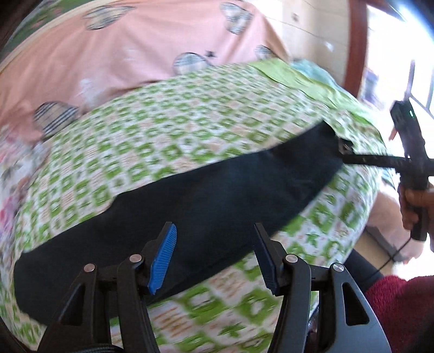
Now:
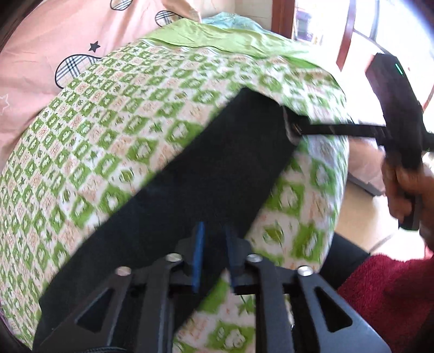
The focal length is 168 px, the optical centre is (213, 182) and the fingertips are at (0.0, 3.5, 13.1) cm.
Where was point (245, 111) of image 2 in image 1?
[319, 135]
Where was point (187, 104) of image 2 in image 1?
[288, 123]
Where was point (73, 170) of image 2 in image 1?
[195, 130]
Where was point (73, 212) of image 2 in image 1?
[193, 152]
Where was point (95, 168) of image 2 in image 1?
[219, 135]
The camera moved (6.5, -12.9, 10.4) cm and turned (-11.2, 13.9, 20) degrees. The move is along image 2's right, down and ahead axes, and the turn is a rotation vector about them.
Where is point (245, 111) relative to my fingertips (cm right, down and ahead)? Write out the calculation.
Match in image 1: (319, 135)
Lens distortion: too large to triangulate
Estimated depth: about 21.2 cm
Right of the camera: about 4.4 cm
Down from the camera: about -9.8 cm
From the fingertips = (right, down, depth) - fingertips = (4.4, -9.8, 21.2) - (0.0, 3.5, 13.1) = (4.4, -13.3, 8.1) cm
Would the fingertips close on that exact spot? no
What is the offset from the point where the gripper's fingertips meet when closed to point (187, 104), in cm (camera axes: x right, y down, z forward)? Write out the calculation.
Match in image 1: (288, 123)
Lens distortion: too large to triangulate
Estimated depth: about 24.2 cm
Right of the camera: about -4.0 cm
Down from the camera: about -12.3 cm
From the fingertips = (right, down, depth) - fingertips = (-4.0, -12.3, 24.2) - (0.0, 3.5, 13.1) = (-4.0, -15.8, 11.1) cm
Would the fingertips close on that exact spot? no
